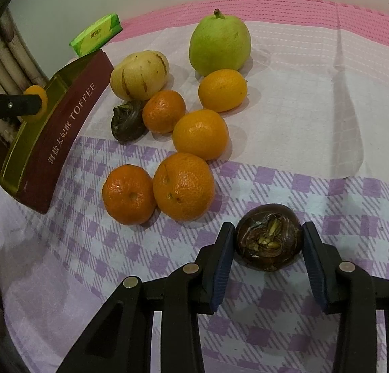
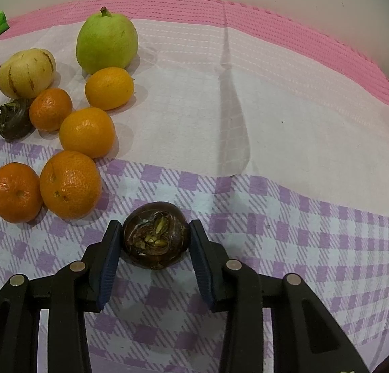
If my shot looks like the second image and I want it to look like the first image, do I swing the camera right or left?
left

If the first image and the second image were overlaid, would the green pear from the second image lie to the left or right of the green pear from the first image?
left

